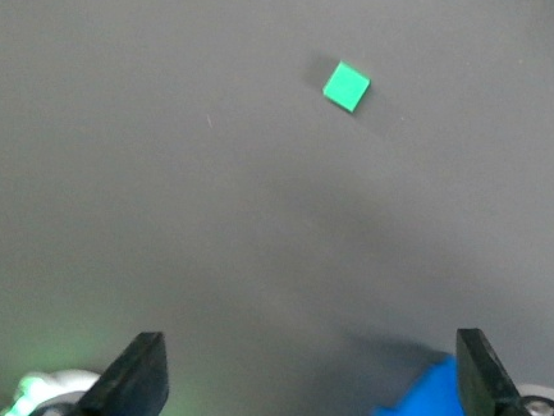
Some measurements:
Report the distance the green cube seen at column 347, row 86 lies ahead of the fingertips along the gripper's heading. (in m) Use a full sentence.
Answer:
Along the tool axis, the green cube seen at column 347, row 86 sits beyond the tool tip by 0.370 m.
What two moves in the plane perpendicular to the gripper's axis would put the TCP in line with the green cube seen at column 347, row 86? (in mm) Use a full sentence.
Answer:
Aligning the claw with the green cube seen at column 347, row 86 in the gripper's own frame takes 13 mm to the right and 124 mm up.
